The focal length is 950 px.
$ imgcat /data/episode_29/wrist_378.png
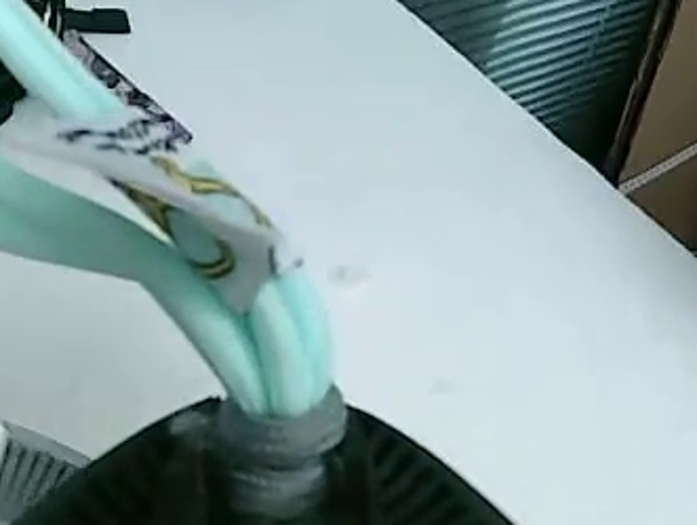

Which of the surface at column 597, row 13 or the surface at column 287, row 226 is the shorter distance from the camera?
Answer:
the surface at column 287, row 226
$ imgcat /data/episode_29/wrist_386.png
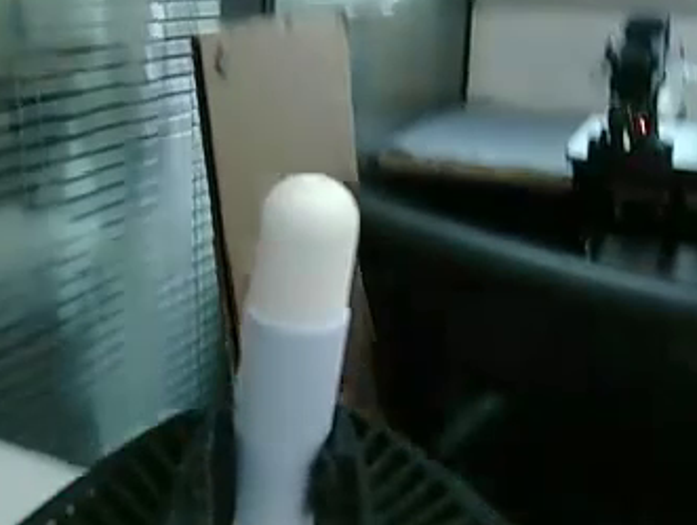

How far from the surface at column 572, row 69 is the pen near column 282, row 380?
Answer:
~177.9 cm
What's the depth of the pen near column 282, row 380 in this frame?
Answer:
~12.4 cm
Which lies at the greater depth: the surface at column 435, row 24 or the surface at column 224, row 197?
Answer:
the surface at column 435, row 24
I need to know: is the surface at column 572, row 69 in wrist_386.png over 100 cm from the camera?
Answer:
yes
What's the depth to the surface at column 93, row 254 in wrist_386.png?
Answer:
~102.0 cm
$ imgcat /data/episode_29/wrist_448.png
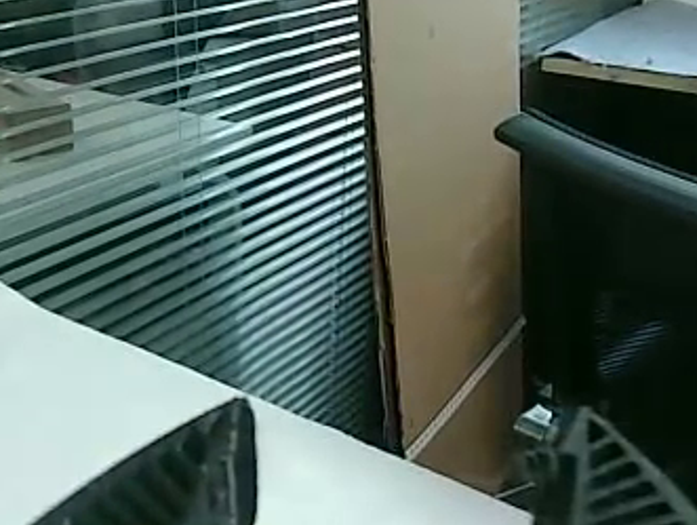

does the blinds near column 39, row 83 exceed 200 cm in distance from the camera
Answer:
no
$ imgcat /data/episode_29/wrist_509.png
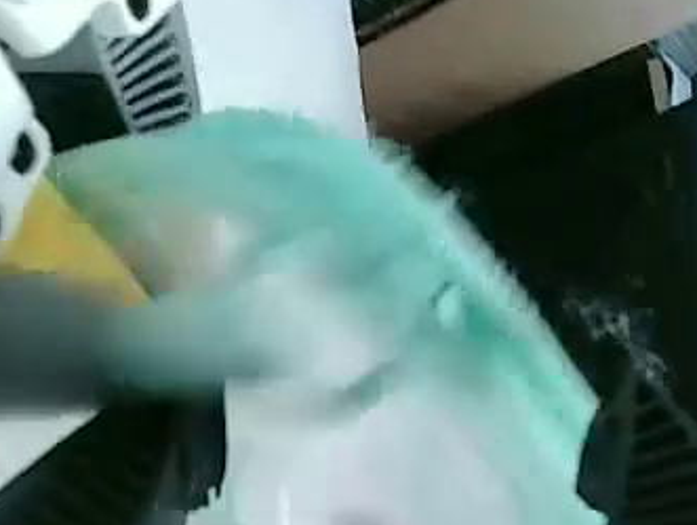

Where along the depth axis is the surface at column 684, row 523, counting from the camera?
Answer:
~10.1 cm
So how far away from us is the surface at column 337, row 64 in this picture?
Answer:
~58.5 cm
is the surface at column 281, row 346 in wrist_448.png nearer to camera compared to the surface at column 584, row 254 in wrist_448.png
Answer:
no
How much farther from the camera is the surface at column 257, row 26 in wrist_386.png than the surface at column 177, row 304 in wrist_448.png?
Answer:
16.6 cm
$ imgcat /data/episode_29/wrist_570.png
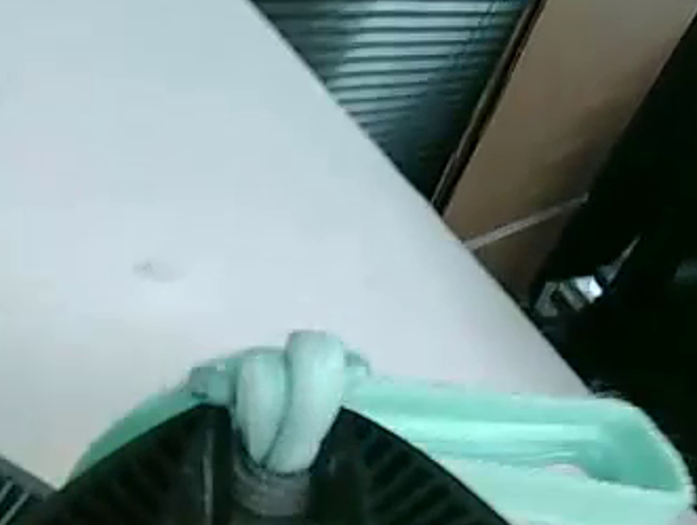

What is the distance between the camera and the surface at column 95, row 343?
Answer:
~41.7 cm
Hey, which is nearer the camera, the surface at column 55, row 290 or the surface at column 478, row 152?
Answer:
the surface at column 55, row 290
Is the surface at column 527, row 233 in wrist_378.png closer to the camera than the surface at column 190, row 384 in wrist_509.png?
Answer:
no
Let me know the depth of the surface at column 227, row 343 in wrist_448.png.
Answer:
~106.7 cm
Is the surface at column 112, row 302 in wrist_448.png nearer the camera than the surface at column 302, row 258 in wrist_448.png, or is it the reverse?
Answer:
the surface at column 112, row 302 in wrist_448.png
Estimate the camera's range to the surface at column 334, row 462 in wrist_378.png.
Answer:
~12.7 cm
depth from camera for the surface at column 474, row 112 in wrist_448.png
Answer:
~125.3 cm
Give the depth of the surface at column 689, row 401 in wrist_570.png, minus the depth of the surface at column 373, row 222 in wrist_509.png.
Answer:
50.3 cm
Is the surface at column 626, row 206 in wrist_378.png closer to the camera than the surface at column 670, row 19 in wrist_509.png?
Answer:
yes
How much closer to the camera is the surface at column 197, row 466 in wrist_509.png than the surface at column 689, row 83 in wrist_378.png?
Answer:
106.8 cm
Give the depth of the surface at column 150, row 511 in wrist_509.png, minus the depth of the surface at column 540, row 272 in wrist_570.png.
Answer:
-141.1 cm
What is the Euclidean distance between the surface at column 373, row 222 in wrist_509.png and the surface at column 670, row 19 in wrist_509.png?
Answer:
~103.3 cm
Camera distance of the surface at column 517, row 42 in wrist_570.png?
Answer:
~104.7 cm
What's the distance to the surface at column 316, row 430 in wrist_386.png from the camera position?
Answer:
~12.9 cm
